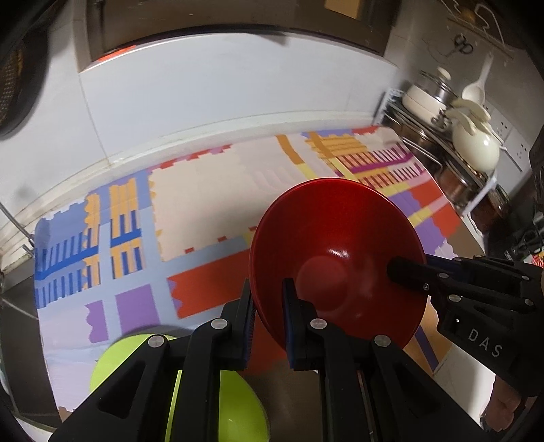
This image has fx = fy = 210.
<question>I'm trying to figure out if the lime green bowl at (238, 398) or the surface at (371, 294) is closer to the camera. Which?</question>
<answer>surface at (371, 294)</answer>
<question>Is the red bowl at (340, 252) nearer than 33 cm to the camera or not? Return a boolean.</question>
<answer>True</answer>
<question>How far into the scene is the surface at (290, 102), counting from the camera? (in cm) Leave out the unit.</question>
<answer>38.2</answer>
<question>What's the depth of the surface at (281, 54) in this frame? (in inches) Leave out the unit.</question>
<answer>10.9</answer>
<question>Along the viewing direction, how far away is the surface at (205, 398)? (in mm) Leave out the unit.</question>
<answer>41</answer>
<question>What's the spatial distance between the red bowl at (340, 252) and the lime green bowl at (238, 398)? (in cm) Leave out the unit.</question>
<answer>17.2</answer>
